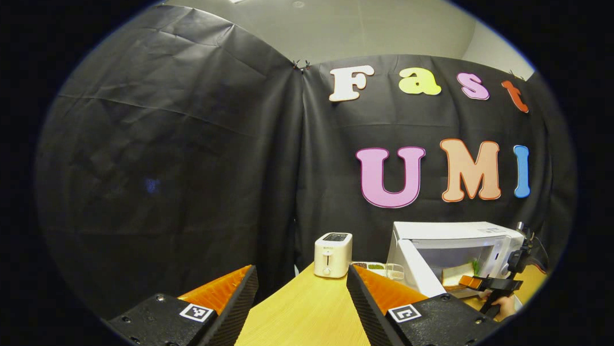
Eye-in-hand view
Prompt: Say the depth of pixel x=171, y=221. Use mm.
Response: 357 millimeters

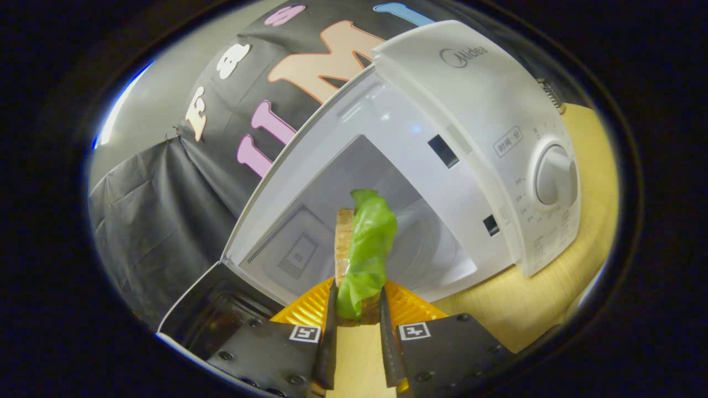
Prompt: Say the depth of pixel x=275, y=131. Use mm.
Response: 487 millimeters

